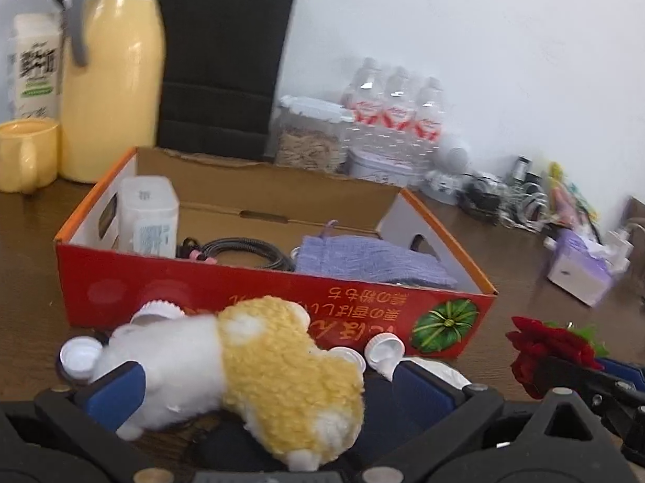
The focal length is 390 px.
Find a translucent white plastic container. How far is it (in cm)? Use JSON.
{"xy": [148, 203], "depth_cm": 26.9}
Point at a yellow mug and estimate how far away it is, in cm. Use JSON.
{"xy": [26, 146], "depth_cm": 37.7}
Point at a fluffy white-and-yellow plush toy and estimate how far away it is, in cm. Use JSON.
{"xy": [250, 358], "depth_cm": 18.0}
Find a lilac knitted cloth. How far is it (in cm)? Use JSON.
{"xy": [346, 257], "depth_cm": 35.8}
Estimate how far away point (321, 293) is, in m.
0.256
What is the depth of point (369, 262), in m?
0.341
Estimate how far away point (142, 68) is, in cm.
42.7
